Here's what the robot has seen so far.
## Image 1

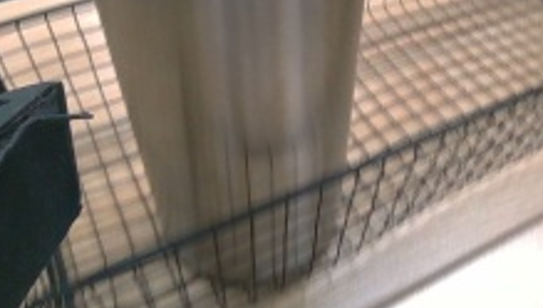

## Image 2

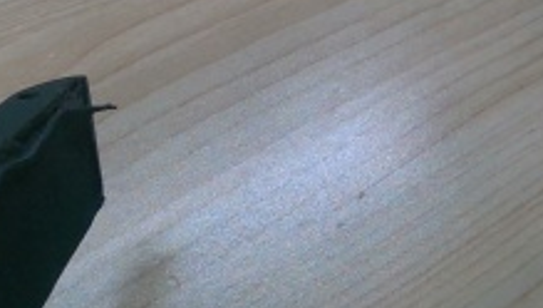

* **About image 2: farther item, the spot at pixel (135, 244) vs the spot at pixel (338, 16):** The spot at pixel (338, 16)
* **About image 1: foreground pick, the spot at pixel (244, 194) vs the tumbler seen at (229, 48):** The tumbler seen at (229, 48)
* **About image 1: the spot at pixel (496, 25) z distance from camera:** 35.7 cm
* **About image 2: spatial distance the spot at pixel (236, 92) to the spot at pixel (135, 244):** 4.8 cm
